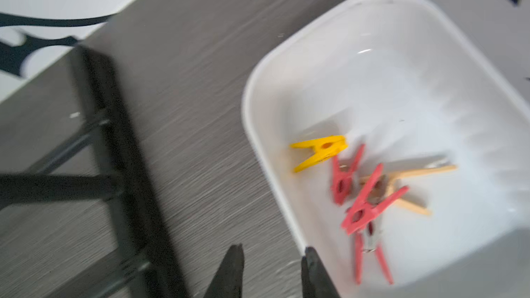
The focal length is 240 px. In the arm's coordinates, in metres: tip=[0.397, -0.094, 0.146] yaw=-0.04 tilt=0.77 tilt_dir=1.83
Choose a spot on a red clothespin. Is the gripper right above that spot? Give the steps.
Red clothespin: at (342, 178)
Going straight down, the gripper lands at: (318, 221)
Error right in the image: about 0.023 m
Error up in the image: about 0.035 m
Image right, in the arm's axes = (cos(yaw), sin(yaw)) = (cos(-0.04), sin(-0.04)) = (0.999, -0.040)
Image up, in the arm's axes = (-sin(yaw), cos(yaw)) = (0.040, 0.999)
Move = error right * image right + error up * image up = 0.023 * (0.999, -0.040) + 0.035 * (0.040, 0.999) = (0.024, 0.034) m
Goal = tip + move = (0.397, -0.094) + (0.024, 0.034) = (0.421, -0.060) m
Distance to move = sqrt(0.024^2 + 0.034^2) = 0.042 m
Lined up (within 0.02 m)? 0.042 >= 0.02, so no
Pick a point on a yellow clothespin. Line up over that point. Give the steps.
Yellow clothespin: at (330, 145)
Going straight down, the gripper lands at: (318, 221)
Error right in the image: about 0.015 m
Error up in the image: about 0.061 m
Image right, in the arm's axes = (cos(yaw), sin(yaw)) = (cos(-0.04), sin(-0.04)) = (0.999, -0.040)
Image up, in the arm's axes = (-sin(yaw), cos(yaw)) = (0.040, 0.999)
Move = error right * image right + error up * image up = 0.015 * (0.999, -0.040) + 0.061 * (0.040, 0.999) = (0.017, 0.060) m
Goal = tip + move = (0.397, -0.094) + (0.017, 0.060) = (0.414, -0.034) m
Distance to move = sqrt(0.017^2 + 0.060^2) = 0.062 m
Lined up before moving (within 0.02 m)? 0.062 >= 0.02, so no
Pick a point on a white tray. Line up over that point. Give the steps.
White tray: at (516, 259)
Going straight down, the gripper lands at: (318, 221)
Error right in the image: about 0.141 m
Error up in the image: about -0.018 m
Image right, in the arm's axes = (cos(yaw), sin(yaw)) = (cos(-0.04), sin(-0.04)) = (0.999, -0.040)
Image up, in the arm's axes = (-sin(yaw), cos(yaw)) = (0.040, 0.999)
Move = error right * image right + error up * image up = 0.141 * (0.999, -0.040) + (-0.018) * (0.040, 0.999) = (0.140, -0.024) m
Goal = tip + move = (0.397, -0.094) + (0.140, -0.024) = (0.537, -0.118) m
Distance to move = sqrt(0.140^2 + (-0.024)^2) = 0.142 m
Lined up before moving (within 0.02 m)? 0.142 >= 0.02, so no
